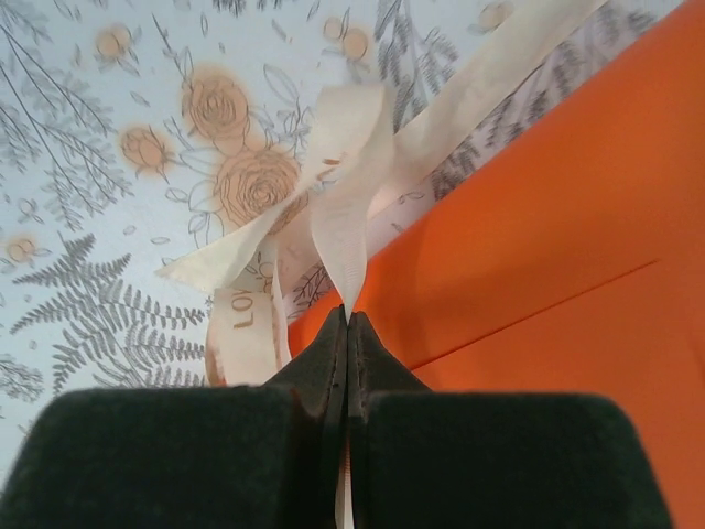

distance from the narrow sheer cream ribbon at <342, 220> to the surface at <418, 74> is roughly 83 mm
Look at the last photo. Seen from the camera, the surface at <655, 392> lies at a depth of 140 mm.
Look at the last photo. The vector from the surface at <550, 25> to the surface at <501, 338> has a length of 139 mm.
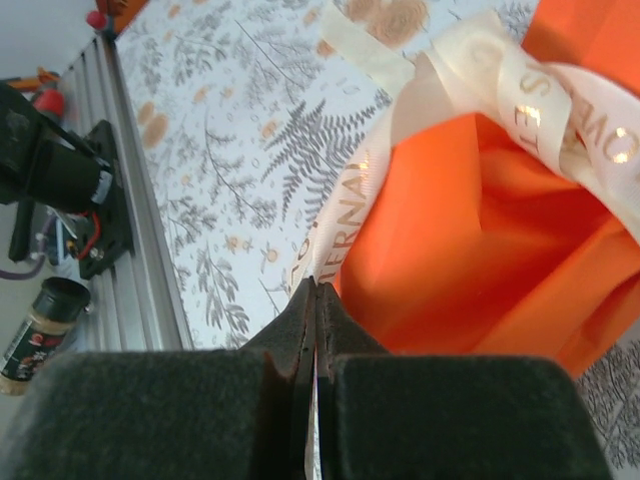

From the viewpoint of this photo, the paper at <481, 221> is 126 mm away.
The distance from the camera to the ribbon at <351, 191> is 139 mm.
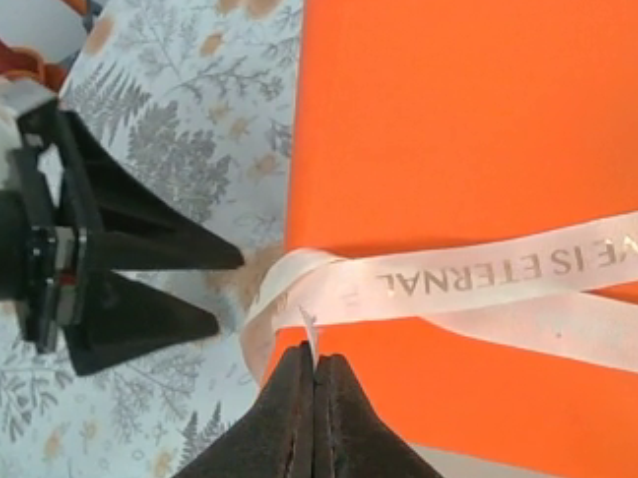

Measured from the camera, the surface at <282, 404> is 112 mm away.
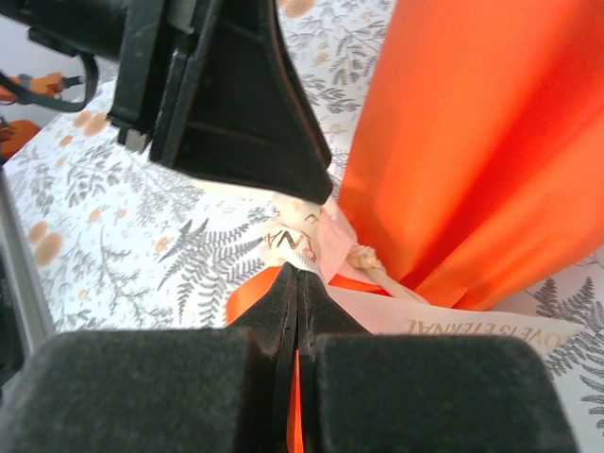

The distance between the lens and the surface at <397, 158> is 219 mm.
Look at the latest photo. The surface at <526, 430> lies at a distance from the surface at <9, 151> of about 768 mm.
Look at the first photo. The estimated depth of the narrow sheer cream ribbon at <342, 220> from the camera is 160 mm.
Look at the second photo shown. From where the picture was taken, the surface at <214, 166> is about 341 mm away.
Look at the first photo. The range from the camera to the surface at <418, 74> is 193 mm.
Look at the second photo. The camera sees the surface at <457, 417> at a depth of 31 mm.
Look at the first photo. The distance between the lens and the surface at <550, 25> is 188 mm.
